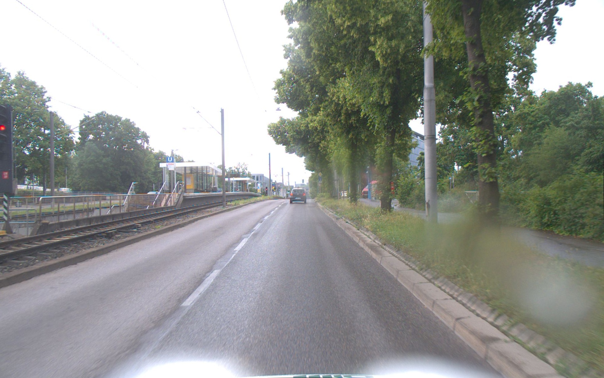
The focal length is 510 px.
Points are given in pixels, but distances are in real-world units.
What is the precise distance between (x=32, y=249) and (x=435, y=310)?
11.1m

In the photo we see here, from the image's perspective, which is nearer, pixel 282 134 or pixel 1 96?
pixel 282 134

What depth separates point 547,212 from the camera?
49.3 feet

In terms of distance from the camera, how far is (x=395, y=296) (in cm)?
745

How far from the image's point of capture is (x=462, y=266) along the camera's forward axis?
25.3ft

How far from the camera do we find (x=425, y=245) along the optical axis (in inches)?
408

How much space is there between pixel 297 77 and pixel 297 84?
6.66ft

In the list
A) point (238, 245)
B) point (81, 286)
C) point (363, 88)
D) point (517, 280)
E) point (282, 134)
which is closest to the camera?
point (517, 280)

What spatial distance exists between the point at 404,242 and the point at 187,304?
546 cm

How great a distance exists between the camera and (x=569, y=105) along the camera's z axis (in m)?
44.5

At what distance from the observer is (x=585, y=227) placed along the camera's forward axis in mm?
13217

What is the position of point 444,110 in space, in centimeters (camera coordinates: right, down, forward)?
(460, -239, 1692)

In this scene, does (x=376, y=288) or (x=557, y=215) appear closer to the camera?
(x=376, y=288)

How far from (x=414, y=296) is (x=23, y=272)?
6729 millimetres

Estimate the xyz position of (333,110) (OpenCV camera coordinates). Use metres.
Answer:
(1.51, -4.05, 28.59)

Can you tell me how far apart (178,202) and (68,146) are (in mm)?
29176

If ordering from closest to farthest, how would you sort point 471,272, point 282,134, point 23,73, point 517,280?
point 517,280 < point 471,272 < point 282,134 < point 23,73

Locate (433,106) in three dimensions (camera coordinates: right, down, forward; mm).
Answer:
(3997, -2378, 15977)

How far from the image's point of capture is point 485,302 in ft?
19.3

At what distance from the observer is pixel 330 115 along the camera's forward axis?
99.7ft

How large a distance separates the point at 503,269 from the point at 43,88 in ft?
214

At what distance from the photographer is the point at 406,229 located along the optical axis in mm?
13944

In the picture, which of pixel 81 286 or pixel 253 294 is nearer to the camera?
pixel 253 294
